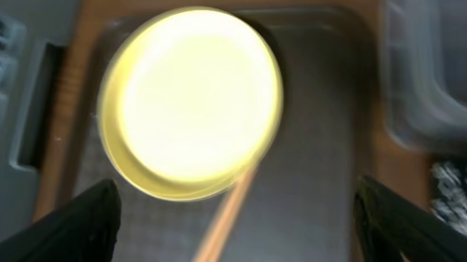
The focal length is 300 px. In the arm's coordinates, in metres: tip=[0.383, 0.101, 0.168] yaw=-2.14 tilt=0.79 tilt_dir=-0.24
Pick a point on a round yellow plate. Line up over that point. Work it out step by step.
Round yellow plate: at (191, 99)
Going straight down, the gripper lands at: (296, 196)
Error right in the picture ≈ -0.097 m
Error up in the picture ≈ 0.091 m
Picture right, in the arm's axes = (cos(yaw), sin(yaw)) = (cos(-2.14), sin(-2.14)) = (-0.539, -0.842)
Picture up, in the arm's axes = (-sin(yaw), cos(yaw)) = (0.842, -0.539)
Move = error right × picture right + error up × picture up = -0.097 × (-0.539, -0.842) + 0.091 × (0.842, -0.539) = (0.129, 0.033) m
Goal = tip + move = (0.383, 0.101) + (0.129, 0.033) = (0.512, 0.134) m
Distance to move = √(0.129² + 0.033²) = 0.133 m
Lined up already (within 0.02 m)? 0.133 ≥ 0.02, so no
